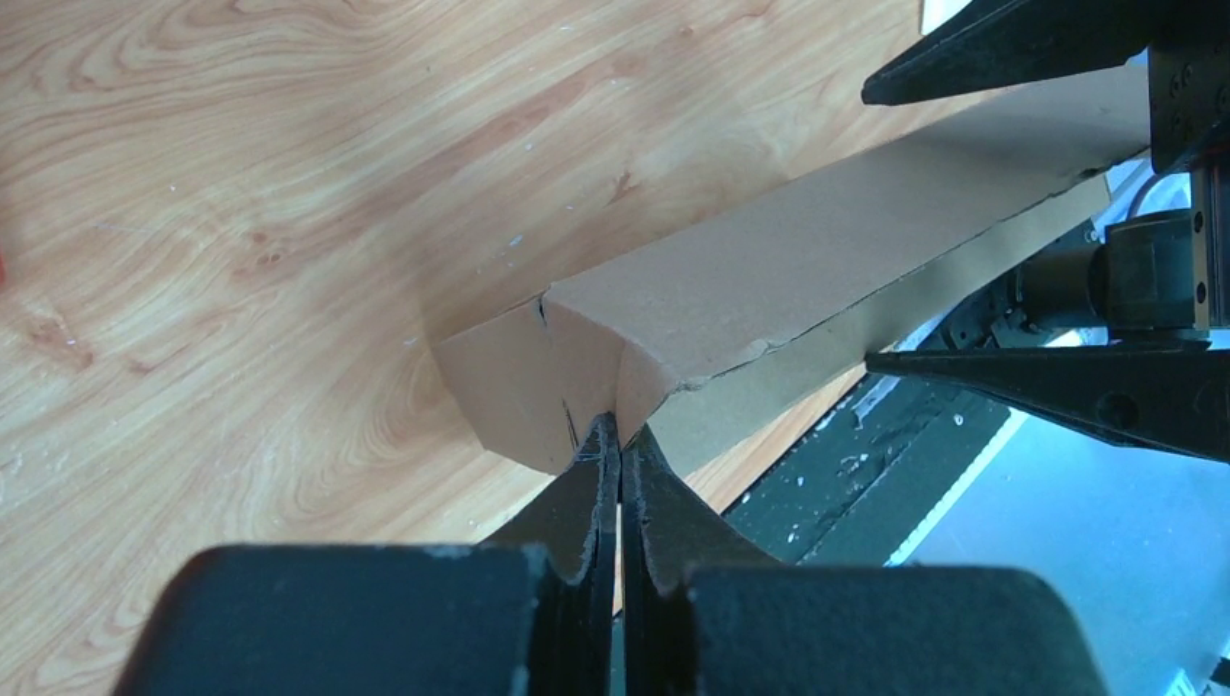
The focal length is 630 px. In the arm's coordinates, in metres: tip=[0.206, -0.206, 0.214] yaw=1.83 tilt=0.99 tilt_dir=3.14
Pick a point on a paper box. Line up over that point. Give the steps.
Paper box: at (698, 332)
Where the gripper would land: (479, 401)
Gap right in the picture ≈ 0.005 m
Gap up in the picture ≈ 0.020 m
Picture right, in the arm's axes = (cos(yaw), sin(yaw)) = (cos(1.83), sin(1.83)) = (-0.256, 0.967)
Picture up, in the arm's axes = (-sin(yaw), cos(yaw)) = (-0.967, -0.256)
Move = gap right × picture right + gap up × picture up = 0.005 × (-0.256, 0.967) + 0.020 × (-0.967, -0.256) = (-0.021, 0.000) m
Target = tip + move = (0.206, -0.206) + (-0.021, 0.000) = (0.185, -0.206) m
Distance to move = √((-0.021)² + 0.000²) = 0.021 m
Already lined up (within 0.02 m)? 0.021 ≥ 0.02, so no
